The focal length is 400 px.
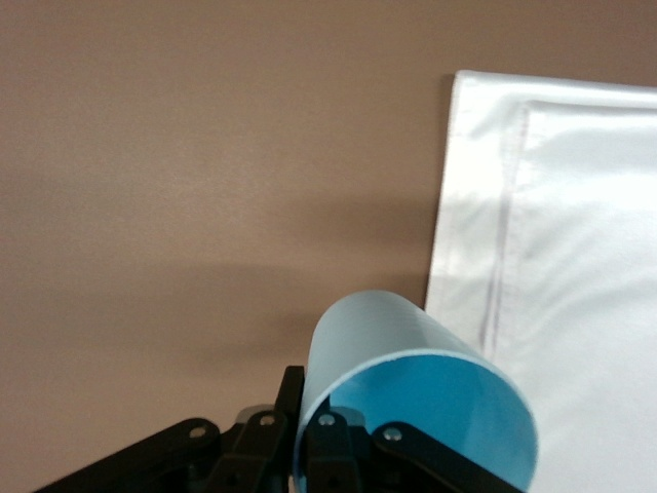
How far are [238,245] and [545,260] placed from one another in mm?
204

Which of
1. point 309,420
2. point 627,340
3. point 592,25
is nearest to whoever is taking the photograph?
point 309,420

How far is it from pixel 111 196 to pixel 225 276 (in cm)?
9.0

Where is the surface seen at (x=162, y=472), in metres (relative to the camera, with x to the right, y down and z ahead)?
(-0.042, 0.055, 0.097)

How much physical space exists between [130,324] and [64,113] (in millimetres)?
142

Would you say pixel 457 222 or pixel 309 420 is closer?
pixel 309 420

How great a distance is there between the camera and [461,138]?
0.253 meters

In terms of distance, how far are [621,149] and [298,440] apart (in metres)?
0.269

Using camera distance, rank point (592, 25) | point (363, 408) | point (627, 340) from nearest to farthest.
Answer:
point (363, 408)
point (592, 25)
point (627, 340)

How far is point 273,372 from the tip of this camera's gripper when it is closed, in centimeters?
11.4

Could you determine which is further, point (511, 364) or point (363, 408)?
point (511, 364)

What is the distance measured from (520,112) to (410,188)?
84mm

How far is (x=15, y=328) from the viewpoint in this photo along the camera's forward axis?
10.46 inches

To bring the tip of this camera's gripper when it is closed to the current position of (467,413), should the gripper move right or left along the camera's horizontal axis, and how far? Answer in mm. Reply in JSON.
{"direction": "right", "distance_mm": 65}

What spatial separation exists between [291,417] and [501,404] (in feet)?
0.238

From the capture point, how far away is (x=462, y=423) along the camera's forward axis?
158mm

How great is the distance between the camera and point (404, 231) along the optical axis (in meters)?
0.263

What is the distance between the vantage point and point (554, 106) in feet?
0.823

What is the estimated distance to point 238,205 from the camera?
259 mm

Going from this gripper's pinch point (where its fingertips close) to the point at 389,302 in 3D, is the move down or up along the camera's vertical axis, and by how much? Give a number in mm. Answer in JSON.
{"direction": "up", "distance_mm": 40}

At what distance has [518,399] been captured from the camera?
0.121 m

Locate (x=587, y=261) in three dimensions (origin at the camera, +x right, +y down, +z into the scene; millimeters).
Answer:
(172, 7, 265)

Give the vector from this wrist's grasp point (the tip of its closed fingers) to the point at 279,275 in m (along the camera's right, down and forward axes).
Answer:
(-0.024, -0.046, 0.101)

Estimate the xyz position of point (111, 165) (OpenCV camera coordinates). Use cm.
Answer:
(-14.2, -5.5, 25.5)

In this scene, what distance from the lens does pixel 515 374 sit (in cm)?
27.3

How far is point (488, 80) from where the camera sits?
249 millimetres

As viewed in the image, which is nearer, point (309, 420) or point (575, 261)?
point (309, 420)
